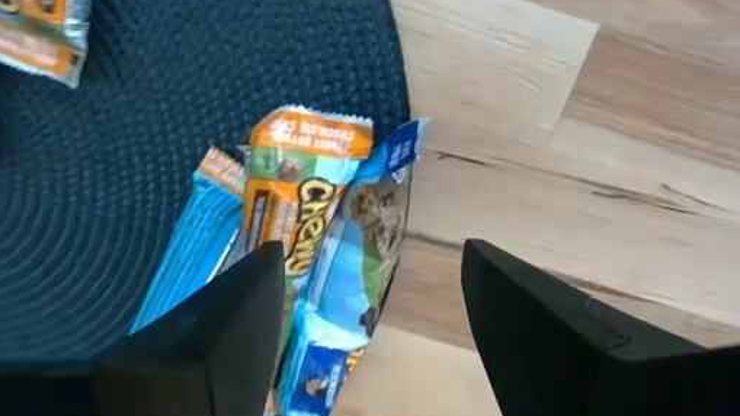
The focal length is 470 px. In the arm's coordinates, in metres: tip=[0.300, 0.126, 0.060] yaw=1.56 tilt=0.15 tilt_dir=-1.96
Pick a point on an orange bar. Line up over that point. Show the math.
Orange bar: pixel (291, 198)
Going straight down, the gripper lands at: (382, 190)
Gap right in the image ≈ -0.028 m
Gap up in the image ≈ -0.001 m
Image right, in the arm's axes = (cos(yaw), sin(yaw)) = (cos(1.56), sin(1.56)) = (0.011, 1.000)
Image up, in the arm's axes = (-sin(yaw), cos(yaw)) = (-1.000, 0.011)
Move = gap right · image right + gap up · image up = -0.028 · (0.011, 1.000) + (-0.001) · (-1.000, 0.011) = (0.001, -0.028) m
Goal = tip + move = (0.300, 0.126) + (0.001, -0.028) = (0.301, 0.098) m
Distance to move = √(0.001² + (-0.028)²) = 0.028 m
Already lined up (within 0.02 m)? 0.028 ≥ 0.02, so no
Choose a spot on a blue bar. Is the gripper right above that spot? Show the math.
Blue bar: pixel (356, 271)
Going straight down, the gripper lands at: (382, 190)
Gap right in the image ≈ -0.007 m
Gap up in the image ≈ -0.027 m
Image right, in the arm's axes = (cos(yaw), sin(yaw)) = (cos(1.56), sin(1.56)) = (0.011, 1.000)
Image up, in the arm's axes = (-sin(yaw), cos(yaw)) = (-1.000, 0.011)
Move = gap right · image right + gap up · image up = -0.007 · (0.011, 1.000) + (-0.027) · (-1.000, 0.011) = (0.027, -0.007) m
Goal = tip + move = (0.300, 0.126) + (0.027, -0.007) = (0.327, 0.119) m
Distance to move = √(0.027² + (-0.007)²) = 0.028 m
Lined up (within 0.02 m)? 0.028 ≥ 0.02, so no
